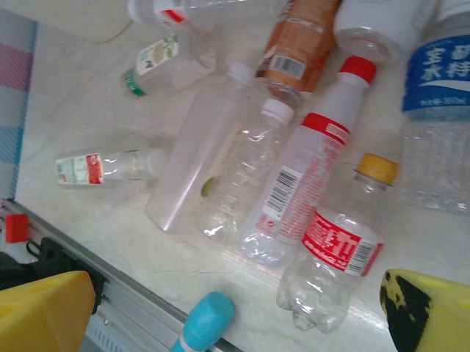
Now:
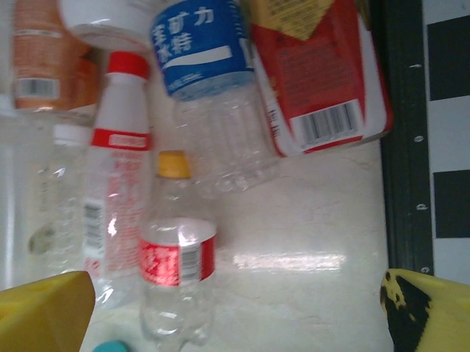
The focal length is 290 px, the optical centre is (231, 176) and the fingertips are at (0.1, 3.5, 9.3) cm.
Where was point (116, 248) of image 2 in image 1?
[291, 218]
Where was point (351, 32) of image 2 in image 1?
out of view
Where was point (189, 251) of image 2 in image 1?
[366, 246]
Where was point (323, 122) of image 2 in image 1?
out of view
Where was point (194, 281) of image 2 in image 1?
[355, 274]
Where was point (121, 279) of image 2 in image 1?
[283, 245]
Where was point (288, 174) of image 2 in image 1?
out of view
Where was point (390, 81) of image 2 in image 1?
out of view
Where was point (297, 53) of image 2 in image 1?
out of view
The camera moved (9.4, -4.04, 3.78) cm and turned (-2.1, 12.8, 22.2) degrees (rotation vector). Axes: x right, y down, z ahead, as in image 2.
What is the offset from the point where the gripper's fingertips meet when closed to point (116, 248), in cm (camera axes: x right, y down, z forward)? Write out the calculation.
Same point in image 1: (291, 218)
Lens distortion: small
With the camera's turn undone = (291, 218) rotated by (2.1, -12.8, -22.2) degrees = (236, 194)
Disparity in x = 236 - 116 = 120 px
Pixels from centre = 236 - 231 = 5 px
Depth = (focal length * move right - pixels from centre * move ahead) / disparity = (290 * 9.4 - 5 * 3.78) / 120 = (2726 - 18.9) / 120 = 2707.1 / 120 = 22.6 cm
Right of the camera ~ -9.1 cm
Down from the camera ~ 5.7 cm
Offset = (right, down, depth) - fingertips = (-9.1, 5.7, 22.6) - (0.1, 3.5, 9.3) = (-9.2, 2.2, 13.3) cm
Between the fingers? no
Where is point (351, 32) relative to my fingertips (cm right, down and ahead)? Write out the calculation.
Same point in image 1: out of view, so can't triangulate
Estimated depth ~ 14.2 cm
Right of the camera ~ 6.0 cm
Down from the camera ~ -7.2 cm
Offset = (right, down, depth) - fingertips = (6.0, -7.2, 14.2) - (0.1, 3.5, 9.3) = (5.9, -10.7, 4.9) cm
Between the fingers? no
